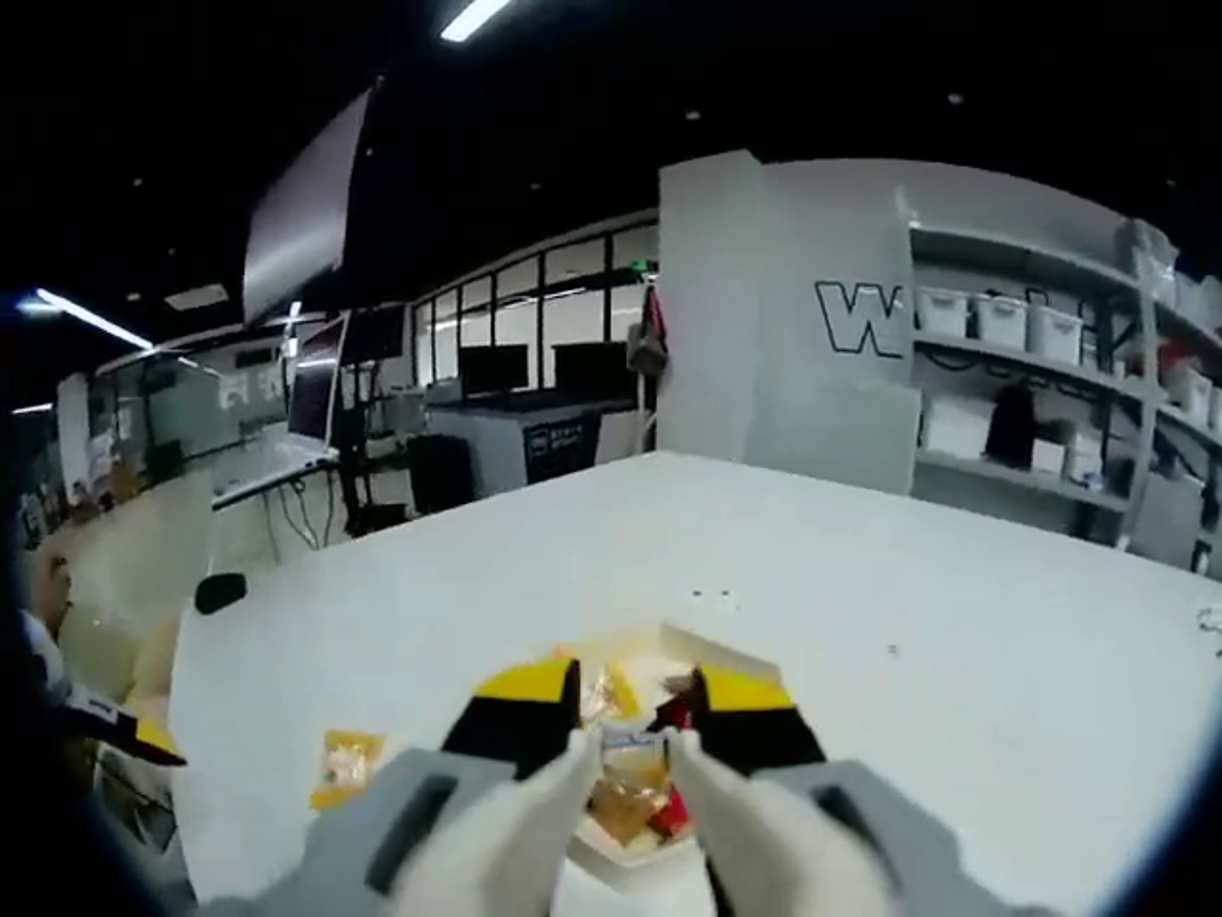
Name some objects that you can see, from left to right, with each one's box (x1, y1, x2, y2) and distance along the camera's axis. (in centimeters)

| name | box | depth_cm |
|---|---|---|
| black computer monitor | [288, 313, 349, 445] | 57.5 |
| black computer monitor | [342, 306, 407, 365] | 195.8 |
| black office chair | [407, 436, 475, 514] | 240.7 |
| black computer monitor | [458, 344, 529, 397] | 268.7 |
| black computer monitor | [554, 342, 636, 399] | 349.1 |
| white storage bin | [918, 288, 968, 338] | 131.5 |
| white storage bin | [920, 394, 993, 458] | 151.1 |

